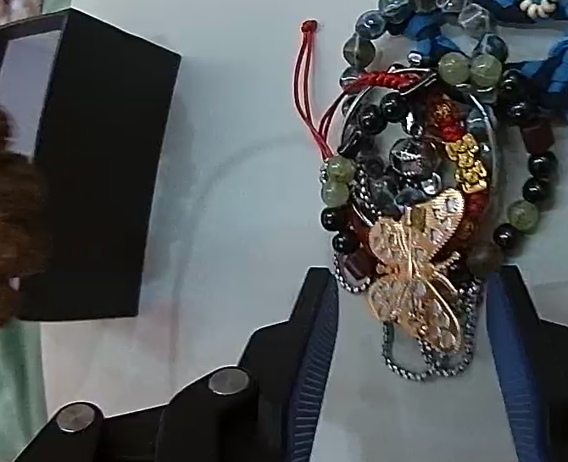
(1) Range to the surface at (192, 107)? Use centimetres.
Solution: The depth is 21 cm.
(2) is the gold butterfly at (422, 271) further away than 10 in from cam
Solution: No.
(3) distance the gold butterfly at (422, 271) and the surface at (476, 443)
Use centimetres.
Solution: About 5 cm, straight-line.
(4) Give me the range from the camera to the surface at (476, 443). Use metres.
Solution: It's 0.13 m away.
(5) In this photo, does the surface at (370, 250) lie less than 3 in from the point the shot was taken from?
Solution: No.
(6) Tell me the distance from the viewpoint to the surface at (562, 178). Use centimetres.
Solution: Approximately 12 cm.
